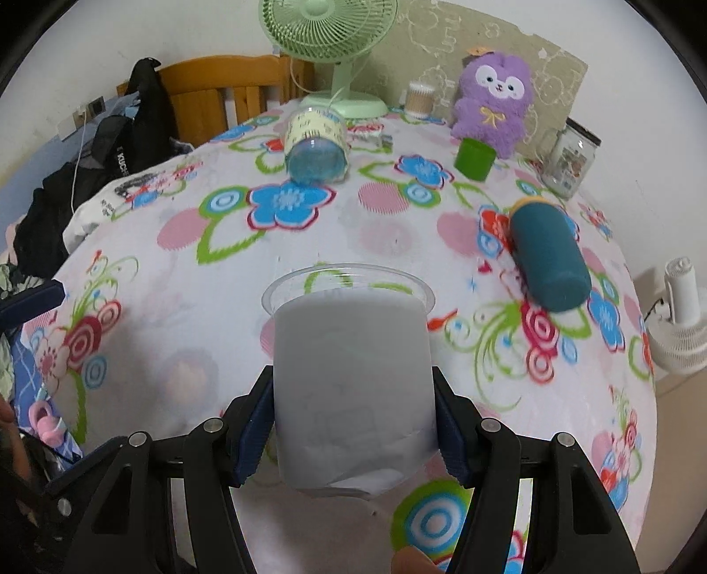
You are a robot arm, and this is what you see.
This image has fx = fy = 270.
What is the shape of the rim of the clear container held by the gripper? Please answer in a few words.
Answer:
Round and ring-like
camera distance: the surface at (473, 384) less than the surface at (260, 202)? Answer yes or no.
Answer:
yes
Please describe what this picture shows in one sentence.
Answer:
A black gripper holds a white, paper-covered cup-like object above a table with a colourful floral cloth, on which stand a green fan, a purple plush toy and several containers.
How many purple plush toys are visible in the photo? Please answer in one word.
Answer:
One
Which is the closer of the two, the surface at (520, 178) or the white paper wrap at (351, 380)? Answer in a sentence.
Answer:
Measured from the camera, the closer of the surface at (520, 178) and the white paper wrap at (351, 380) is the white paper wrap at (351, 380).
